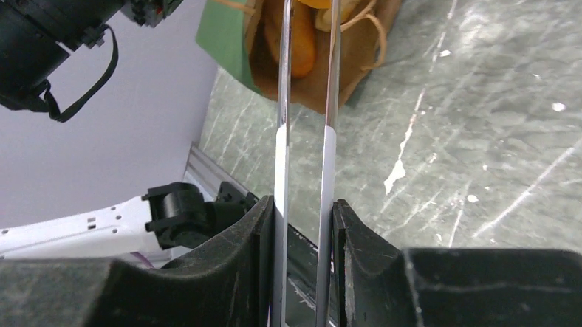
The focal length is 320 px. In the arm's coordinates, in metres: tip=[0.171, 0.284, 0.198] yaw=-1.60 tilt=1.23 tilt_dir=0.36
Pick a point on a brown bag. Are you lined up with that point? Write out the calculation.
Brown bag: at (366, 29)
Where the gripper would land if lowered straight down: (472, 216)
Offset right in the image ≈ -0.097 m
Offset up in the image ≈ 0.220 m
Image right, in the arm's axes = (cos(yaw), sin(yaw)) = (cos(-1.60), sin(-1.60)) = (-0.029, -1.000)
Image up, in the arm's axes = (-sin(yaw), cos(yaw)) = (1.000, -0.029)
Move = offset right × image right + offset up × image up = -0.097 × (-0.029, -1.000) + 0.220 × (1.000, -0.029) = (0.223, 0.091) m
New position = tip + move = (0.171, 0.284) + (0.223, 0.091) = (0.394, 0.375) m
Distance to move = √(0.223² + 0.091²) = 0.241 m
Lined up (within 0.02 m)? 0.241 ≥ 0.02, so no
